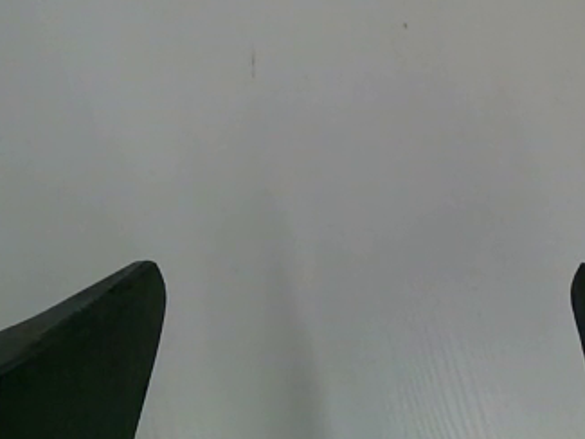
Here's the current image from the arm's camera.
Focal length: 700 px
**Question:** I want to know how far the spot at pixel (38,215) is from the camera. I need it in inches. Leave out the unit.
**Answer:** 15

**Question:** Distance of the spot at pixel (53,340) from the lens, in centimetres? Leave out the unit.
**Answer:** 10

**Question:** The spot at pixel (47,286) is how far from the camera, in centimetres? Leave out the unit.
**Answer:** 37

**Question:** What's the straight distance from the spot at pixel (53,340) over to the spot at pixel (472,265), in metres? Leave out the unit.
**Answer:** 0.30

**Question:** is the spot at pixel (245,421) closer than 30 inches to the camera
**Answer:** Yes

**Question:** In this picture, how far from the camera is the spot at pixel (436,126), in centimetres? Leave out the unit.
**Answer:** 40

